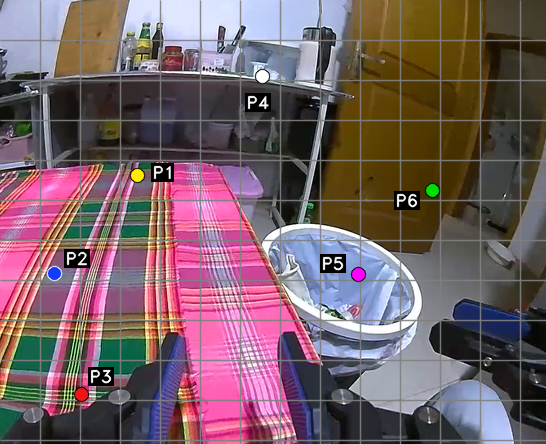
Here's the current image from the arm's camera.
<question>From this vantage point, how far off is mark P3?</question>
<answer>approximately 14.0 cm</answer>
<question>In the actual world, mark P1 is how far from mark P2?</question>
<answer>approximately 31.1 cm</answer>
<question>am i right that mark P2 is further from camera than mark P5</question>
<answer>no</answer>
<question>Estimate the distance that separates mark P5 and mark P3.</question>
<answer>approximately 44.7 cm</answer>
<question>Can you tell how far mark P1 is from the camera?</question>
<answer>approximately 51.5 cm</answer>
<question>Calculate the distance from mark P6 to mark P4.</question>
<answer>approximately 107.5 cm</answer>
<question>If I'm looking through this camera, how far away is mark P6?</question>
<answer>approximately 146.0 cm</answer>
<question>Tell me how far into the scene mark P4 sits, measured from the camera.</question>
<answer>approximately 96.4 cm</answer>
